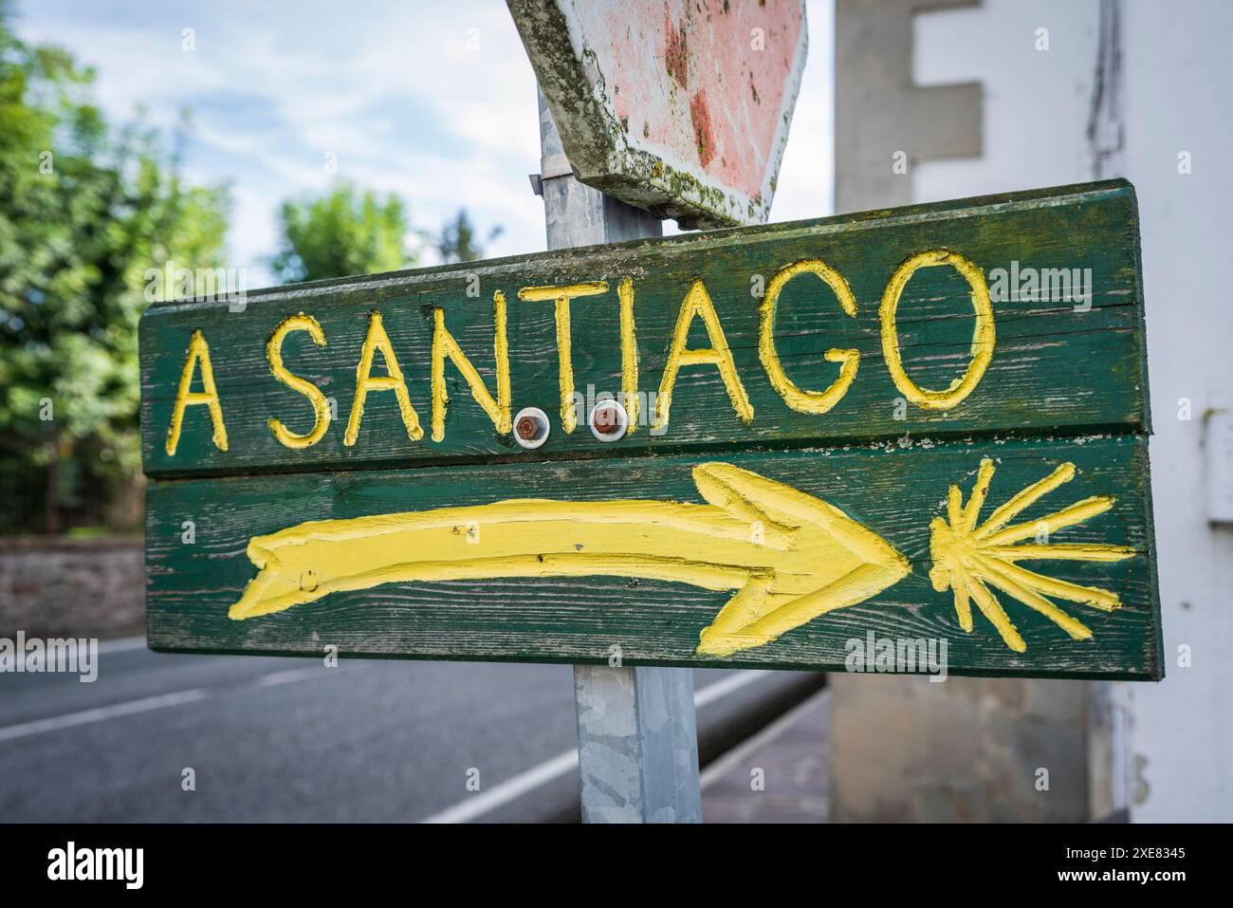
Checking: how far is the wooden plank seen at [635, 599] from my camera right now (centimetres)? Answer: about 94.0 cm
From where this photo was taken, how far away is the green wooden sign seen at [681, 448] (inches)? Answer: about 36.5 in
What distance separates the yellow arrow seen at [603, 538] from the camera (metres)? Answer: about 0.945 m
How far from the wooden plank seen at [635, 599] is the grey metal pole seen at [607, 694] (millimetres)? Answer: about 75 mm
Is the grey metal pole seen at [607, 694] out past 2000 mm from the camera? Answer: no
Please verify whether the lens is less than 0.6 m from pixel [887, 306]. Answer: no
